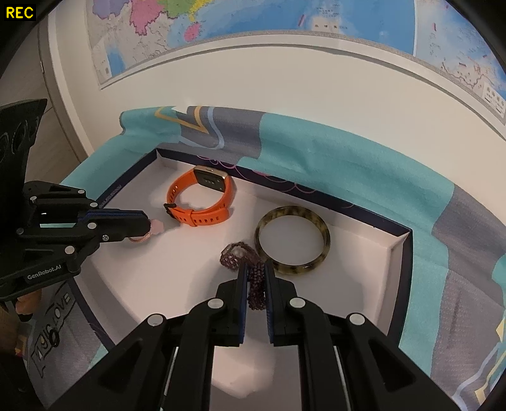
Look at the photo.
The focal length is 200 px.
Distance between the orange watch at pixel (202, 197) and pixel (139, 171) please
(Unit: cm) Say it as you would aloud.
Ten centimetres
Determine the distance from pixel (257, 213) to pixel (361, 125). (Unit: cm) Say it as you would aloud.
Fifteen centimetres
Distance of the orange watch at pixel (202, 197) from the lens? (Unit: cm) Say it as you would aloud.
Nineteen centimetres
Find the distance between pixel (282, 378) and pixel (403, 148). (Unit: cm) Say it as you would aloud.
Twenty-four centimetres
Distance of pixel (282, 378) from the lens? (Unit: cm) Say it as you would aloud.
Nine centimetres
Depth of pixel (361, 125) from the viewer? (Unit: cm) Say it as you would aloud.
Seventeen centimetres
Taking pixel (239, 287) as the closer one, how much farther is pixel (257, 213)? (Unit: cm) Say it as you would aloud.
Eight centimetres
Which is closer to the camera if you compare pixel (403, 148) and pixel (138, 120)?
Pixel (403, 148)
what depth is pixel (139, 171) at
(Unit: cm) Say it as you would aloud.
Twenty-one centimetres
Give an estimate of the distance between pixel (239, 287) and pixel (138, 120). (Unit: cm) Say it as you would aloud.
Forty-five centimetres
